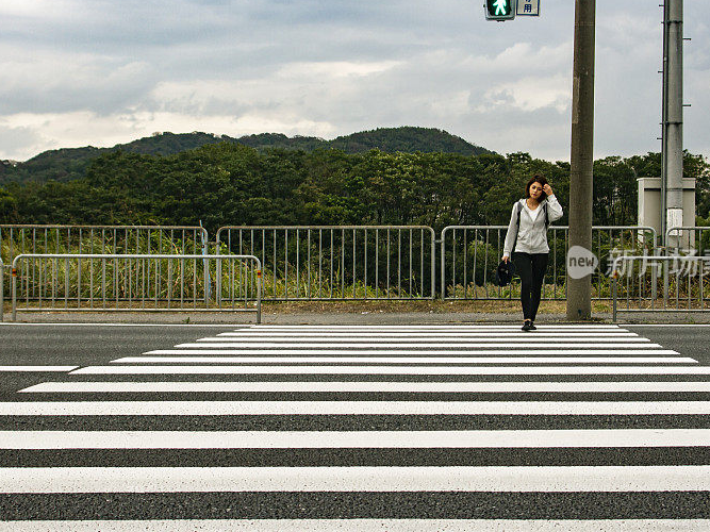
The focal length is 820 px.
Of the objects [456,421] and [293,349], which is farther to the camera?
[293,349]

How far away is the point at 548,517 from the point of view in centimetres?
377

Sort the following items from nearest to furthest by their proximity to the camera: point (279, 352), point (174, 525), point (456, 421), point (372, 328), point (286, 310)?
point (174, 525) → point (456, 421) → point (279, 352) → point (372, 328) → point (286, 310)

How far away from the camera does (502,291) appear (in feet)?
48.8

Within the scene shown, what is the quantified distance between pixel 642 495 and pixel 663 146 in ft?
41.0

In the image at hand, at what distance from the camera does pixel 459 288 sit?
593 inches

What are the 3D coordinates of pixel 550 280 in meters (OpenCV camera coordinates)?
(3.66, 0.27, 15.18)

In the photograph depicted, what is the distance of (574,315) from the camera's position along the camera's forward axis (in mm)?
12410

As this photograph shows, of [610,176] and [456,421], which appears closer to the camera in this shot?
[456,421]

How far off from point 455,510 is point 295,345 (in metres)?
5.99

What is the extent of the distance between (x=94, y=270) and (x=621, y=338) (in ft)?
29.8

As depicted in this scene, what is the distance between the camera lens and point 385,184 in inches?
3036

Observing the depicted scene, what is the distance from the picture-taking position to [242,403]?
6241 millimetres

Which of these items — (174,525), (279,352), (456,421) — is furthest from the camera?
(279,352)

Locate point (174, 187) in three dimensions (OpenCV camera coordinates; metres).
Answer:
(-16.15, -6.99, 73.37)

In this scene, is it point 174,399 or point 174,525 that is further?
point 174,399

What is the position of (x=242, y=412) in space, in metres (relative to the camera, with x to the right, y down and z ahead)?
(-0.82, 1.06, 5.95)

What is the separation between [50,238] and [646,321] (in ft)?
36.9

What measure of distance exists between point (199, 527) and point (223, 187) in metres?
70.0

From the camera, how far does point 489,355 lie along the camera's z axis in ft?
28.6

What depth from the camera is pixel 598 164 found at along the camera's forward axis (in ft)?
260

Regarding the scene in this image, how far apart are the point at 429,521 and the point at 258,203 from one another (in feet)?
228

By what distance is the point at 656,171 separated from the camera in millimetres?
72081
